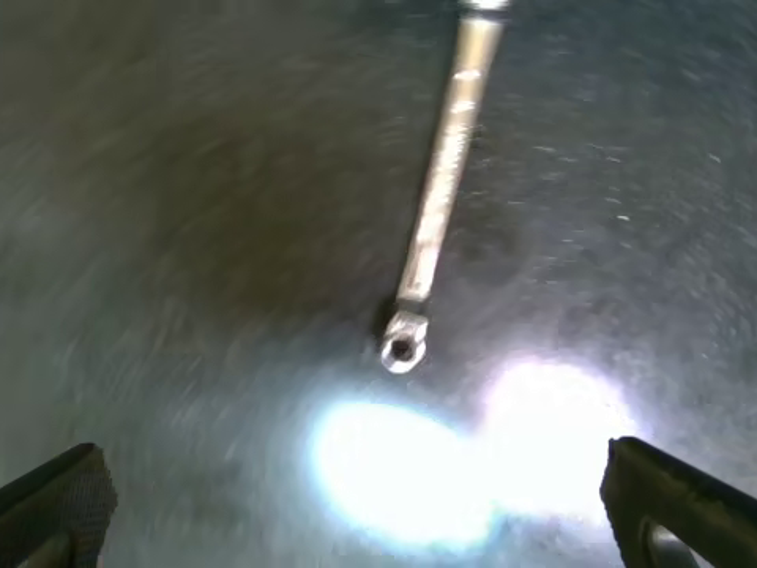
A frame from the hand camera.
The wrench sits 0.15m from the gripper's fingertips.
